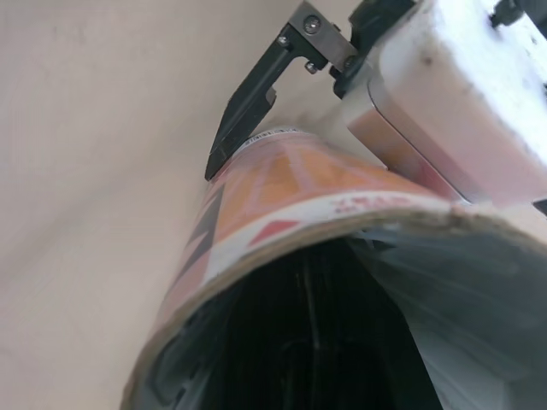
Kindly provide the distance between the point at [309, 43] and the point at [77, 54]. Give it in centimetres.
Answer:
10.9 cm
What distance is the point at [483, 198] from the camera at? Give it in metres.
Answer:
0.066 m
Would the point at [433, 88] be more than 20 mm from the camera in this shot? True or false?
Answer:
true
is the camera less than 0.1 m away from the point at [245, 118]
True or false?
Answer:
false
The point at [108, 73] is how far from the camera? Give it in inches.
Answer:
6.2 in
